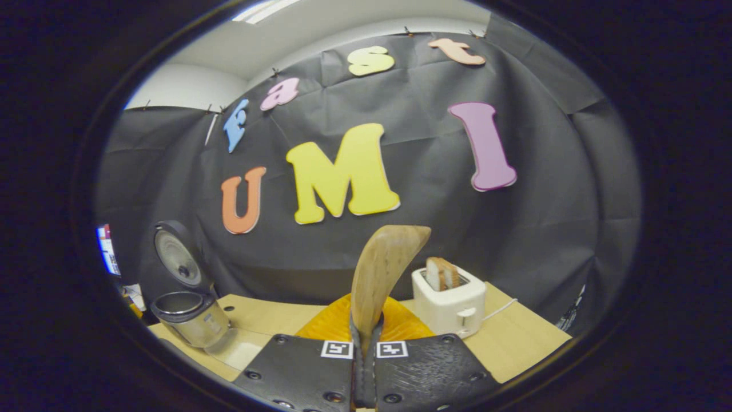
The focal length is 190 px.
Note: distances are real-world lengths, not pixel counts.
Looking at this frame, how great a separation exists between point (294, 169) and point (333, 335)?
63.9 cm

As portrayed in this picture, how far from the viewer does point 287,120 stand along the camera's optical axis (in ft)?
2.06

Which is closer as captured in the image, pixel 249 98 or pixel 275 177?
pixel 275 177

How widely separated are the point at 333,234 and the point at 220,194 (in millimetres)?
689

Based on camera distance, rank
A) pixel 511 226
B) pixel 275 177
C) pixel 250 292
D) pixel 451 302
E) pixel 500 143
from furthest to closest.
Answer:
pixel 250 292
pixel 275 177
pixel 511 226
pixel 500 143
pixel 451 302

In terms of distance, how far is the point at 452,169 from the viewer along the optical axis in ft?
1.48

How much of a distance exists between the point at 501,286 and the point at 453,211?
0.38m

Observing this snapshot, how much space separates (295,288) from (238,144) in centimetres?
83.0

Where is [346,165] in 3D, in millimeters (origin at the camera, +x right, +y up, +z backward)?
(-49, 197, -545)

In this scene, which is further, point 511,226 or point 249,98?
point 249,98

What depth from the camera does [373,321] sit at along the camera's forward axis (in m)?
0.09

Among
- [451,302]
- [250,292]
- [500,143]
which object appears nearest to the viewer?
[451,302]

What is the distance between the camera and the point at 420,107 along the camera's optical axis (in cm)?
47.4

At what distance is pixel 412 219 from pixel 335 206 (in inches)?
9.05

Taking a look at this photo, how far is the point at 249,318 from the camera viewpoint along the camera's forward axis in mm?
525

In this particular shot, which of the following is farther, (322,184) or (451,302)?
(322,184)

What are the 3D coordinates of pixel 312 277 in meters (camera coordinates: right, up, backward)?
(-0.174, -0.217, -0.616)

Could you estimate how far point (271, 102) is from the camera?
0.67m

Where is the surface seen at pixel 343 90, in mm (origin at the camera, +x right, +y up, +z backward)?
(-74, 581, -558)

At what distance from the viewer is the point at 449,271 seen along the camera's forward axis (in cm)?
37.5

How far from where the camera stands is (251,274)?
701 millimetres

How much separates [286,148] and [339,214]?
1.211 feet

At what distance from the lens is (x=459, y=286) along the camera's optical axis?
350 millimetres
